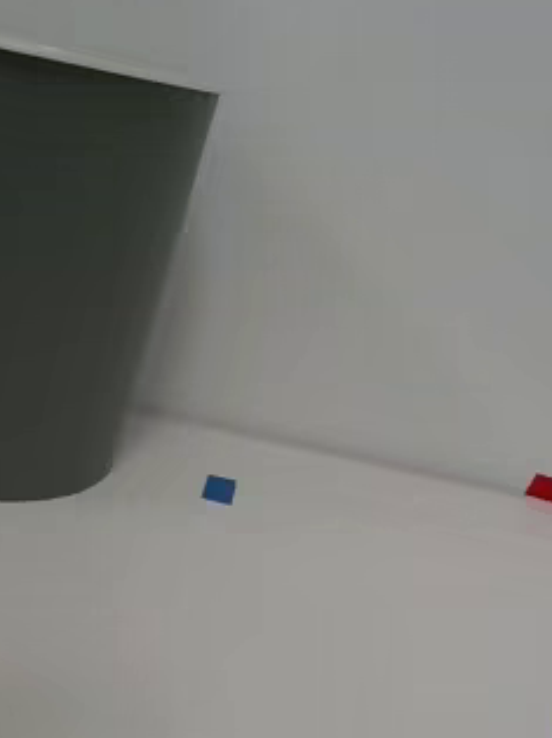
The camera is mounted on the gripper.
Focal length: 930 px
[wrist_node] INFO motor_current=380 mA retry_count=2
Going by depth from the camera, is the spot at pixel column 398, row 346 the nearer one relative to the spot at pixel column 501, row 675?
No
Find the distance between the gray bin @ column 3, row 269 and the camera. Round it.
44 cm
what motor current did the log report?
The log reported a motor current of 380 mA.
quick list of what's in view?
dark bin, blue square, red piece, pale surface
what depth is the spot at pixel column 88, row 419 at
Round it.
50 cm
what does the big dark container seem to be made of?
It looks like smooth plastic, though I can't be certain from the photo.
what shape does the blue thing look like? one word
Square
